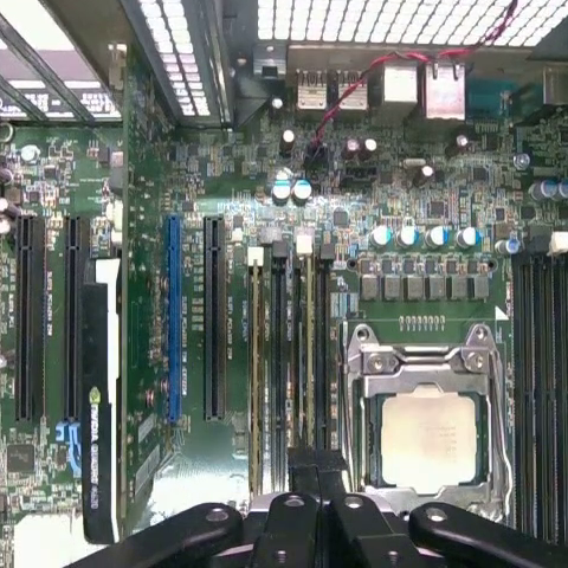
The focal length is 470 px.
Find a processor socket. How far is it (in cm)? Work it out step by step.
Pixel: (423, 427)
Edges: (346, 422), (505, 422)
Size in the image = 505 - 346 = 159 px
Real size ≈ 7.4 cm
Distance from the camera = focal length · real size / size in the image = 470 · 7.4 / 159 = 21.9 cm
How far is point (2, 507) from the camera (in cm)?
20.5
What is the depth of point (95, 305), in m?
0.143
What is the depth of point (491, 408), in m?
0.218
